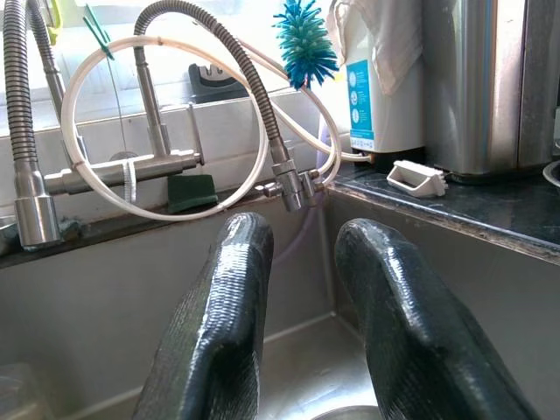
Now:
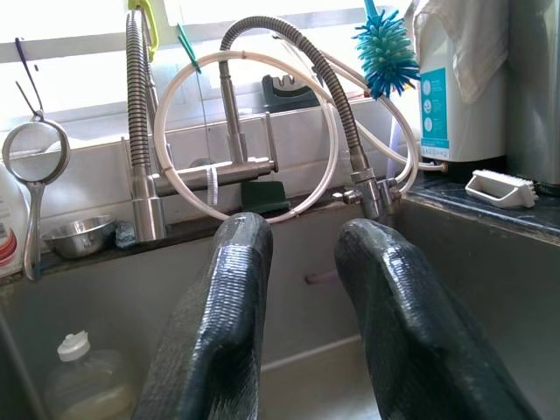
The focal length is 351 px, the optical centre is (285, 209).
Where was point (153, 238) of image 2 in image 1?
[43, 240]
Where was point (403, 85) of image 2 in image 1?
[323, 75]
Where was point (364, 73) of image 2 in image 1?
[283, 62]
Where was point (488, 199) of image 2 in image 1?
[405, 189]
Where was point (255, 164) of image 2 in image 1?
[178, 158]
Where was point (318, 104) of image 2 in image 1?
[246, 95]
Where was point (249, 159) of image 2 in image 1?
[172, 152]
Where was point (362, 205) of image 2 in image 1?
[284, 197]
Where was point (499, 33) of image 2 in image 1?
[414, 27]
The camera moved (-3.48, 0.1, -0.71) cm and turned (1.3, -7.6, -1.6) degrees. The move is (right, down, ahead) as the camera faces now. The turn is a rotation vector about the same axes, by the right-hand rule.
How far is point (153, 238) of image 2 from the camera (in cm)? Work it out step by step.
Same point in image 1: (43, 240)
Lens distortion: too large to triangulate
Estimated depth ≈ 25.9 cm
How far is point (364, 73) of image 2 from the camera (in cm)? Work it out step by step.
Same point in image 1: (283, 62)
Lens distortion: small
Corrected for the turn = (283, 62) rotated by (-1.3, 7.6, 1.6) degrees = (334, 71)
Shift in x = 334 − 364 = -30 px
Pixels from centre = 334 − 285 = 49 px
Depth = (focal length × move right − pixels from centre × move ahead) ÷ shift = (351 × (-3.48) − 49 × (-0.71)) ÷ (-30) = (-1221.48 − (-34.79)) ÷ (-30) = -1186.69 ÷ (-30) = 39.6 cm
